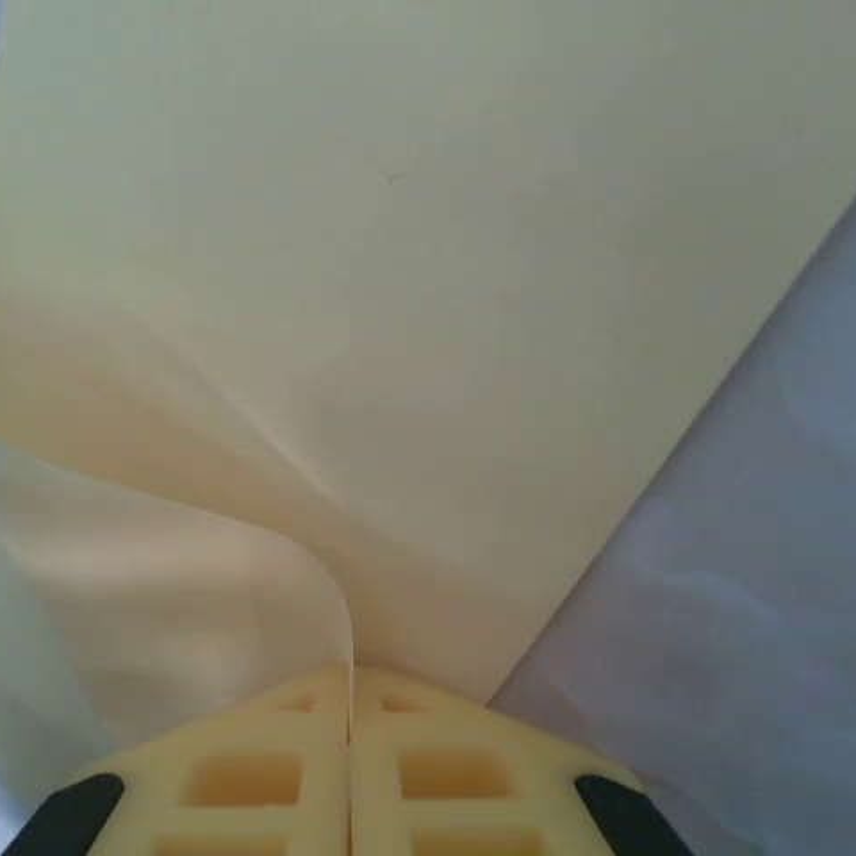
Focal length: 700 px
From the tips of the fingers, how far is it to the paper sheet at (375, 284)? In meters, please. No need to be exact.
About 0.05 m
